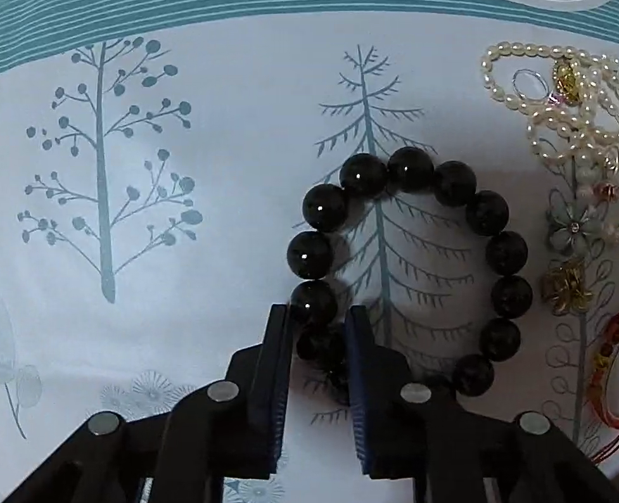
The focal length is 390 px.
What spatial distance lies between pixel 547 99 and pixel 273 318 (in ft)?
0.44

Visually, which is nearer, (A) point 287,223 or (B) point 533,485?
(B) point 533,485

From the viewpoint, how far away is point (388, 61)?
0.13 meters

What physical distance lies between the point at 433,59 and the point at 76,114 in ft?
0.47

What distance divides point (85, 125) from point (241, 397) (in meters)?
0.12

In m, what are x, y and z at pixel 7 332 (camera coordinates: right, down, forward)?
(-0.131, 0.039, 0.131)

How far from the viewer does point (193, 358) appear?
5.13 inches

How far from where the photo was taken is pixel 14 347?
13.1 centimetres

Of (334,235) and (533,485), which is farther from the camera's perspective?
(334,235)

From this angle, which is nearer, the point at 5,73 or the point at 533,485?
the point at 533,485

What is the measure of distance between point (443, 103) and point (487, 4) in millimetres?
57

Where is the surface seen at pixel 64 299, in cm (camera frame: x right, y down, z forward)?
(-9.6, 2.0, 13.0)

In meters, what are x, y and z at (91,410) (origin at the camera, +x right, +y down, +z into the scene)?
(-0.087, 0.066, 0.131)

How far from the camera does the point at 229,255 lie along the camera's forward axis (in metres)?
0.13

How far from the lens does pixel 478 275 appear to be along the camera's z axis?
0.13 meters

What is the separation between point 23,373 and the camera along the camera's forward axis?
0.13m

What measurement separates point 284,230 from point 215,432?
0.07 m

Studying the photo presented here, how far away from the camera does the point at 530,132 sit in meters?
0.13

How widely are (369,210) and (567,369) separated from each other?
4.20 inches

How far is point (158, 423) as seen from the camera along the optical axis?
3.05 inches

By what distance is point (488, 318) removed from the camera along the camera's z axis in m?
0.13
